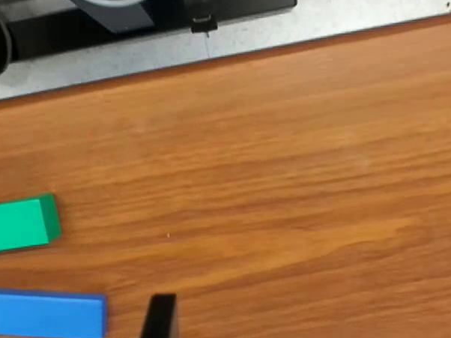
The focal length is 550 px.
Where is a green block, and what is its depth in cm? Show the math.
Location: (18, 224)
Endpoints: (0, 203), (8, 248)
Apparent span = sqrt((8 - 0)^2 + (248 - 203)^2) = 46 px
True span: about 2.9 cm
Depth = focal length * true span / apparent span = 550 * 2.9 / 46 = 34.7 cm
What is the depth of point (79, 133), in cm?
36.6
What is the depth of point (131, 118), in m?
0.364
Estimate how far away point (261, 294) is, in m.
0.389
